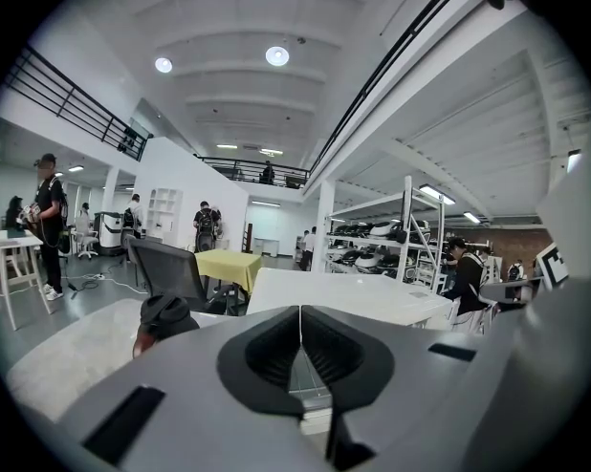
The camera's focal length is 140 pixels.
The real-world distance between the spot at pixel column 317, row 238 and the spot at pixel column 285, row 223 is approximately 2.71 meters.
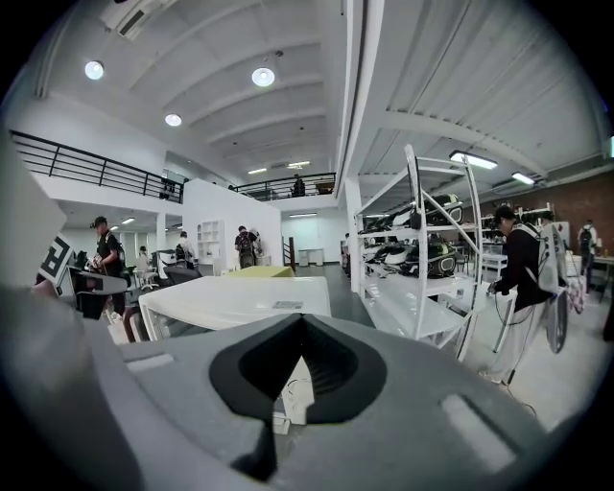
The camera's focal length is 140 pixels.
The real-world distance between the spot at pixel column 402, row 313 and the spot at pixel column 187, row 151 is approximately 7.61 meters.
